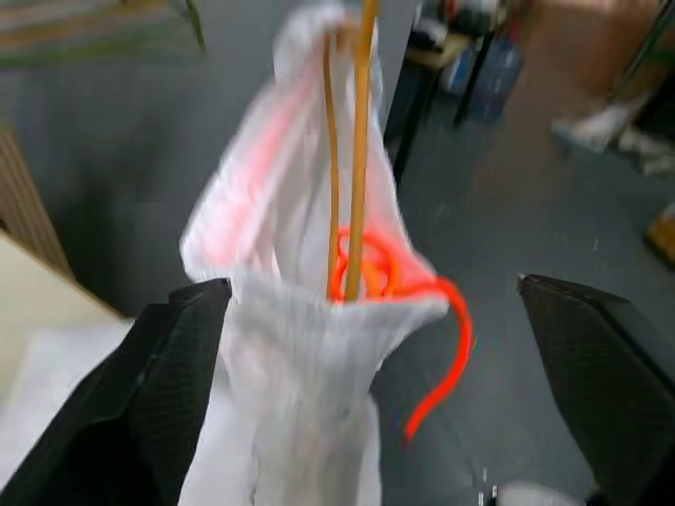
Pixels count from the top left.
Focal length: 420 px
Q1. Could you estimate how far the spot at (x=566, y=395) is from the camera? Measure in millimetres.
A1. About 85 mm.

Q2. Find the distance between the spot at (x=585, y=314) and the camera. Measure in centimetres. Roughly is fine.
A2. Roughly 8 cm from the viewpoint.

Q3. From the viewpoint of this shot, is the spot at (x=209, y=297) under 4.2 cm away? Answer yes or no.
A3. no

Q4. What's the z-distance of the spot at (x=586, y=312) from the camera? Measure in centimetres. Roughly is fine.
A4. 8 cm.

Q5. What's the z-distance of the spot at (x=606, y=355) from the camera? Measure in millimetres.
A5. 72 mm from the camera.

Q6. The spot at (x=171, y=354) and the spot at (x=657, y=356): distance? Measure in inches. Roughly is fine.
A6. Roughly 3 in.

